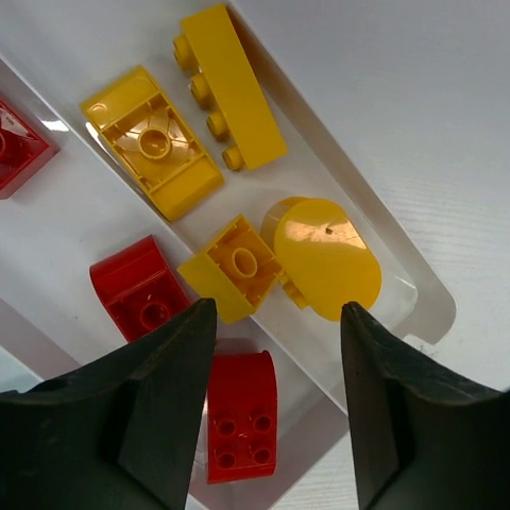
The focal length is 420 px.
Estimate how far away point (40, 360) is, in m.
0.18
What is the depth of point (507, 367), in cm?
27.1
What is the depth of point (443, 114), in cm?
22.7
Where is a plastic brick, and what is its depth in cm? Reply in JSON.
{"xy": [208, 45], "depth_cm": 16.2}
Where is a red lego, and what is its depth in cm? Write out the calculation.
Position in the image: (242, 385)
Opposite edges: (242, 355), (242, 479)
Size in the image = 479 − 355 = 124 px
Actual size ≈ 5.6 cm
Depth = focal length × actual size ÷ size in the image = 420 × 5.6 ÷ 124 = 19.0 cm
